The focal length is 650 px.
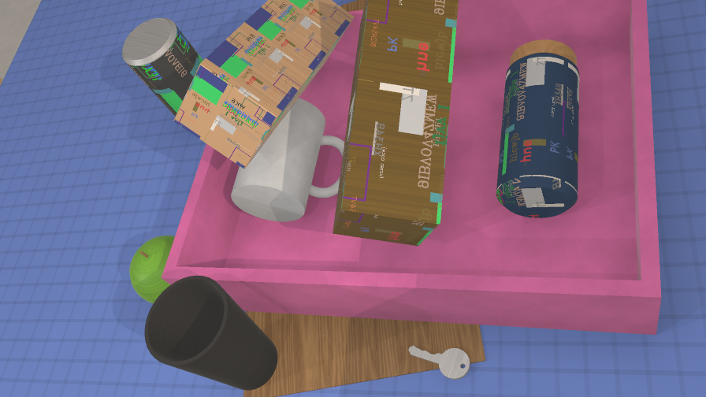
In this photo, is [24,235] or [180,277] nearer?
[180,277]

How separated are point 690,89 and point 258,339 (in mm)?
438

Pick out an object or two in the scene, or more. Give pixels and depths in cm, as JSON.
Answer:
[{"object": "jar", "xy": [540, 131], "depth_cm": 53.1}, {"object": "box", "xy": [260, 75], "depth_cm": 52.5}, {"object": "can", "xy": [162, 60], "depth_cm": 67.3}]

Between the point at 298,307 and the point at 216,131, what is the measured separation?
0.563 ft

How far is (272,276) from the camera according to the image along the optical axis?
538 millimetres

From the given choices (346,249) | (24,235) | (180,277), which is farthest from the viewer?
(24,235)

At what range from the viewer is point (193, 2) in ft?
2.958

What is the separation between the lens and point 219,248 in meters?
0.641

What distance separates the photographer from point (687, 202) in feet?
1.744

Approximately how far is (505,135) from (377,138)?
0.441ft

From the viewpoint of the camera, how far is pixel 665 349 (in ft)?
1.581

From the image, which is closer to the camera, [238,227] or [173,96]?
[238,227]

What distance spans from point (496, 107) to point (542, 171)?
14.2 centimetres

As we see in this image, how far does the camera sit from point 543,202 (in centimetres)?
53.2

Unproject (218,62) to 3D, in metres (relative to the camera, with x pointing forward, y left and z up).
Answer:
(0.509, 0.105, 0.106)

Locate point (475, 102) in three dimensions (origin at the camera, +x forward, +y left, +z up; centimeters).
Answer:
(64.9, -12.2, 9.6)

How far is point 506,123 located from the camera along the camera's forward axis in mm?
560

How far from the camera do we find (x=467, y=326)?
21.23 inches
